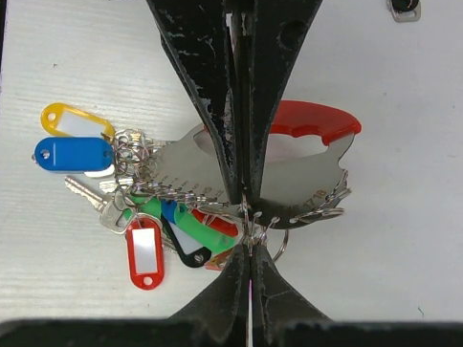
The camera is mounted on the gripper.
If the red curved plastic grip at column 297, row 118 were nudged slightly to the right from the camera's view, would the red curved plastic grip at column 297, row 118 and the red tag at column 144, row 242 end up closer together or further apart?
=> further apart
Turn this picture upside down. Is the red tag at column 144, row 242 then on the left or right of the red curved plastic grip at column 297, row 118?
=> right
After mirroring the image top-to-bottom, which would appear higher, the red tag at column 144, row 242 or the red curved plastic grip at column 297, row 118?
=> the red tag
